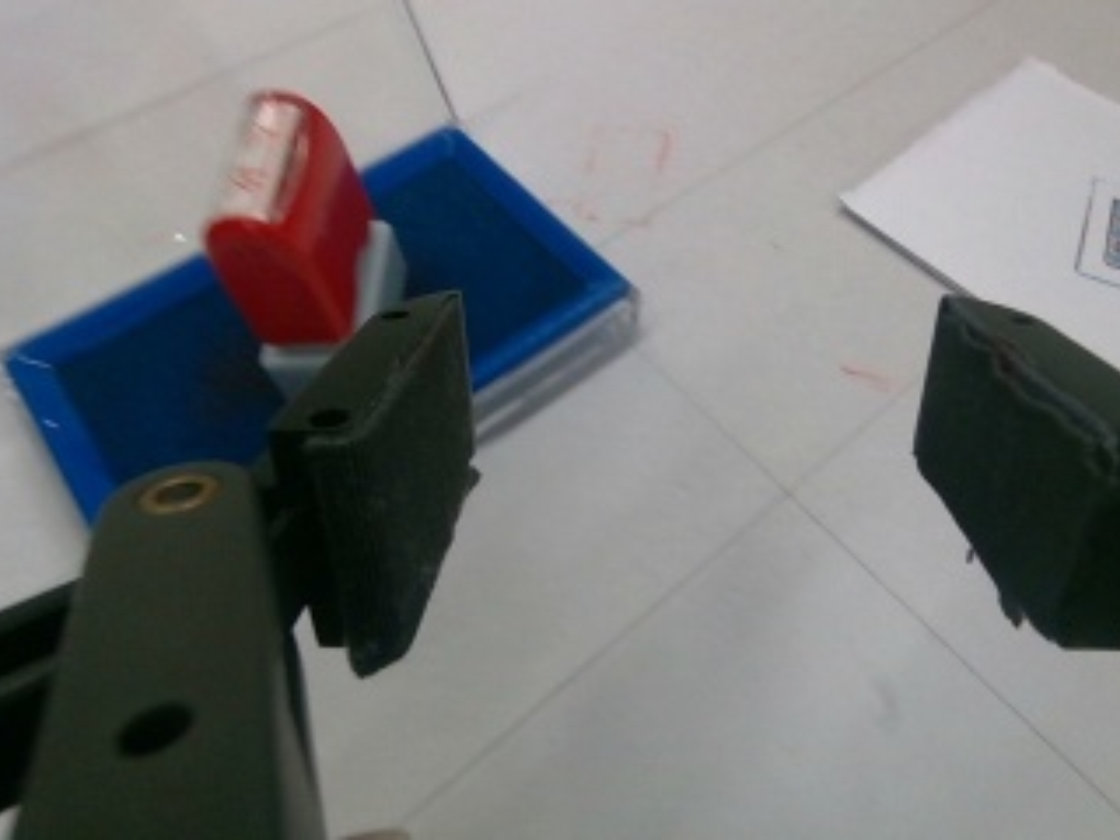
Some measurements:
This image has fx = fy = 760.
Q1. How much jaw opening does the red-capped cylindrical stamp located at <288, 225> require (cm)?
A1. Roughly 3.3 centimetres

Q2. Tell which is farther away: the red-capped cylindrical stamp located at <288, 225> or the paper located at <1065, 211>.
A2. The paper

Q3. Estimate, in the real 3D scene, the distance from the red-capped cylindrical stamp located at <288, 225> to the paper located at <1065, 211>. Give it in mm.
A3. Roughly 216 millimetres

